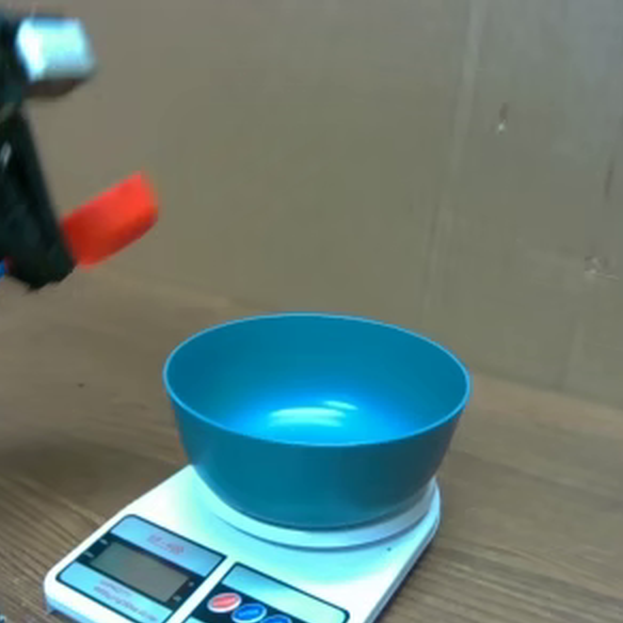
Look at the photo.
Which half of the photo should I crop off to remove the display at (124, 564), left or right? left
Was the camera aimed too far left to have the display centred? no
